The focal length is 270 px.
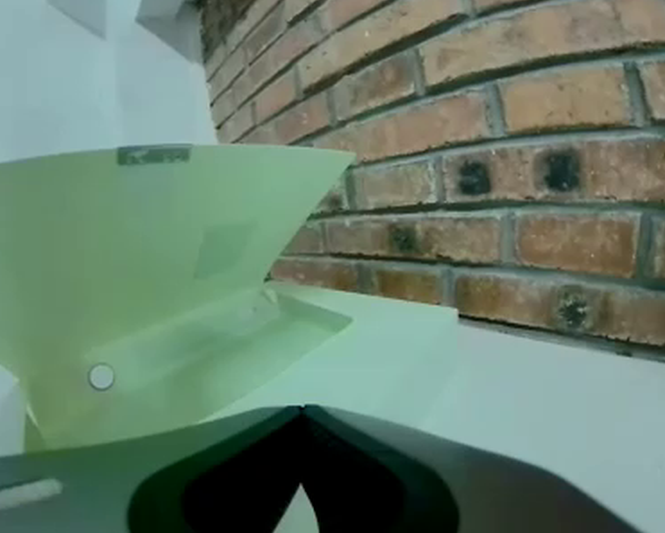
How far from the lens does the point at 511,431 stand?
148 mm

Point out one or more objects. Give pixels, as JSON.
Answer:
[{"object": "lifted cover", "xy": [120, 250]}]

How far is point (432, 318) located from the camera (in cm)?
18.8

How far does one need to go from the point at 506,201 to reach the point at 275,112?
0.352 meters

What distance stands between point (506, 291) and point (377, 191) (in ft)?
0.580

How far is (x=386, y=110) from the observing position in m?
0.275

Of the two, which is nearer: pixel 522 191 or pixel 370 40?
pixel 522 191

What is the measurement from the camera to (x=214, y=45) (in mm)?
455

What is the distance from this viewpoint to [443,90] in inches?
8.97

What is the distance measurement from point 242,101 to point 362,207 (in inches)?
12.81

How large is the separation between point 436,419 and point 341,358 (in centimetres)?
8.8

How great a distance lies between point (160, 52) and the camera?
0.442 meters

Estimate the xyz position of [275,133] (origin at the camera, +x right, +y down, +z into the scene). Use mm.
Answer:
(-90, -217, 409)

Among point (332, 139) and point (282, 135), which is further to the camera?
point (282, 135)

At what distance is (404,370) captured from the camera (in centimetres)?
14.9

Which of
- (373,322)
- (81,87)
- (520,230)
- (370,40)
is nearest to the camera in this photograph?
(373,322)

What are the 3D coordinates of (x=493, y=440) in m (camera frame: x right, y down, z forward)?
(0.108, 0.112, 0.146)

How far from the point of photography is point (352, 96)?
296 mm
